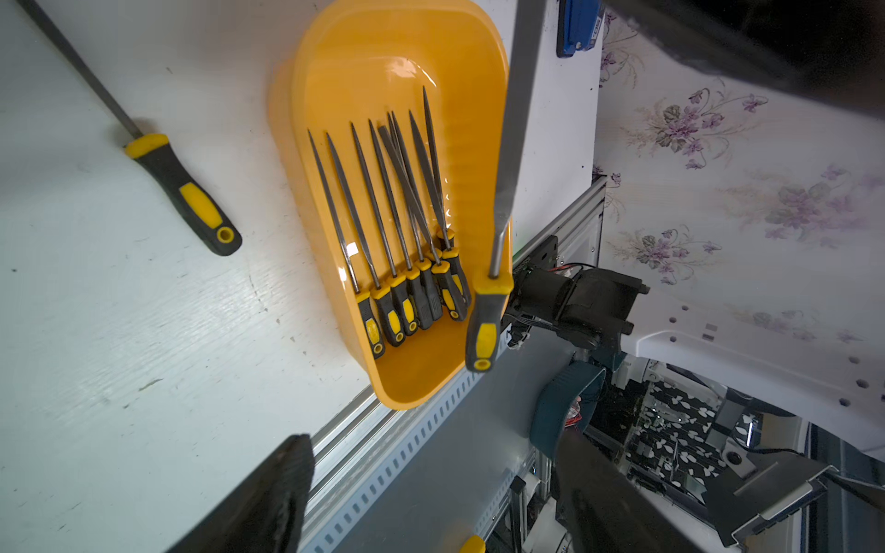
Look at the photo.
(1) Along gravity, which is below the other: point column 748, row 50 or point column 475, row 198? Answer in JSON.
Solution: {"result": "point column 475, row 198"}
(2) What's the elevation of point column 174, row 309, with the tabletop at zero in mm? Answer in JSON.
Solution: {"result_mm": 0}
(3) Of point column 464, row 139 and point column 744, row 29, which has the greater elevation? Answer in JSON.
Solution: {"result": "point column 744, row 29"}
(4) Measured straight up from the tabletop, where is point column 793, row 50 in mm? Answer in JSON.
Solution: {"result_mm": 208}
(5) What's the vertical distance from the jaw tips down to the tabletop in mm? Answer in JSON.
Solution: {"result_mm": 161}
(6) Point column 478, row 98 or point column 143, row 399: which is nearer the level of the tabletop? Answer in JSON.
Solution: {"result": "point column 143, row 399"}
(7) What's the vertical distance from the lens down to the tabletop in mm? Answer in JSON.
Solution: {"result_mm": 209}
